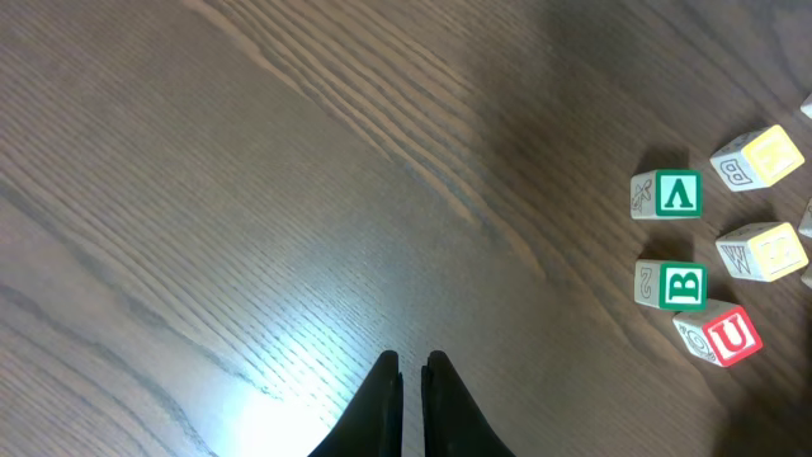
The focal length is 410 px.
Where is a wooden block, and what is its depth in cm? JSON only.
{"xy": [759, 158], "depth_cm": 26.2}
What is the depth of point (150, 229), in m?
0.298
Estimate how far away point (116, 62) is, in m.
0.302
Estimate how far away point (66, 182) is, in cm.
30.0
